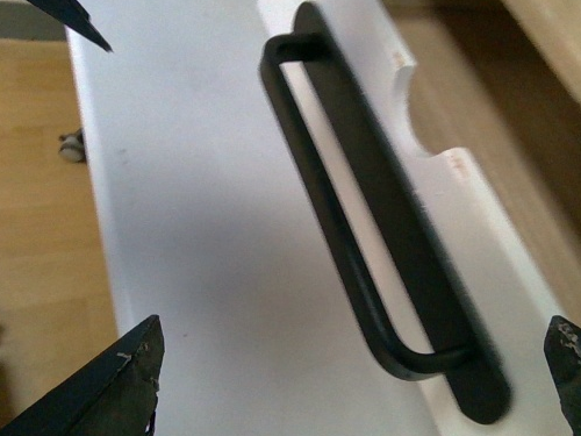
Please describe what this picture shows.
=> A close, tilted view shows a black bar handle on a backing plate attached to a white panel, with light wooden surfaces to either side and dark gripper parts at the edges.
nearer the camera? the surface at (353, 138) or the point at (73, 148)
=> the surface at (353, 138)
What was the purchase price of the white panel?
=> The price of the white panel cannot be determined from the photo.
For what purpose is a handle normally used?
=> Gripping to pull or open something.
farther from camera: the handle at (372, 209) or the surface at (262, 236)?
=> the surface at (262, 236)
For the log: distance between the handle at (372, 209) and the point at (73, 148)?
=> approximately 1.208 metres
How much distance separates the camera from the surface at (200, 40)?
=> approximately 0.449 metres
